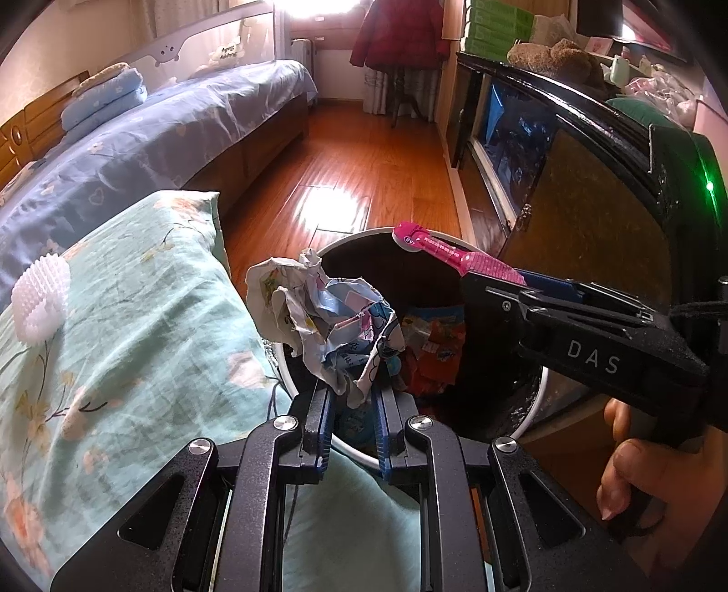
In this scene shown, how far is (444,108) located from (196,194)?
1656 millimetres

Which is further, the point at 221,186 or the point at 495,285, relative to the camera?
the point at 221,186

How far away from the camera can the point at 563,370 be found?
0.237 ft

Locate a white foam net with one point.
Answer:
[41,301]

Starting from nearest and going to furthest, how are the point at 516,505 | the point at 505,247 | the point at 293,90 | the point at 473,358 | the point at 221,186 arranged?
the point at 516,505 < the point at 473,358 < the point at 505,247 < the point at 221,186 < the point at 293,90

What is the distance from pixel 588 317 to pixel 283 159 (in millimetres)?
1501

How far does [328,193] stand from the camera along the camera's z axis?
1.113 m

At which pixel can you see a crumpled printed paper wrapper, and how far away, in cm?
(318, 314), 10.4 cm

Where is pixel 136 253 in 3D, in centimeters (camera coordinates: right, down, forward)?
(-19.5, -4.2, 20.1)

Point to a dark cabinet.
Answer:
(591, 204)

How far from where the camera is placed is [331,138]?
1.508 metres

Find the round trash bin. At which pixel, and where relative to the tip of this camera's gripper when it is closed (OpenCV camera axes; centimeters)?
(350, 241), offset (0.1, -8.4, 10.5)

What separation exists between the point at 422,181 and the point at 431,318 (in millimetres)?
1138

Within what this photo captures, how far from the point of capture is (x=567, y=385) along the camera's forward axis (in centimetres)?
27.8

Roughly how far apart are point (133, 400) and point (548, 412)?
455 millimetres

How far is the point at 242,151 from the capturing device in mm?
889

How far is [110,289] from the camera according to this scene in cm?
17.6

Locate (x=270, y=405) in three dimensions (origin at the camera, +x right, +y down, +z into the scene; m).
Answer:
(-0.041, 0.055, 0.135)

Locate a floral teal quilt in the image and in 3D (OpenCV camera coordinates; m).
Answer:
[114,318], at (-0.181, 0.015, 0.160)

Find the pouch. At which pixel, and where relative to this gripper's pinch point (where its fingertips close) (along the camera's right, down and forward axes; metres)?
(437, 248), offset (0.054, -0.066, 0.036)

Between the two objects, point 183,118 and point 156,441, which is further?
point 183,118

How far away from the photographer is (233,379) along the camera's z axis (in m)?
0.137

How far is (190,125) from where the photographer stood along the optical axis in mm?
564
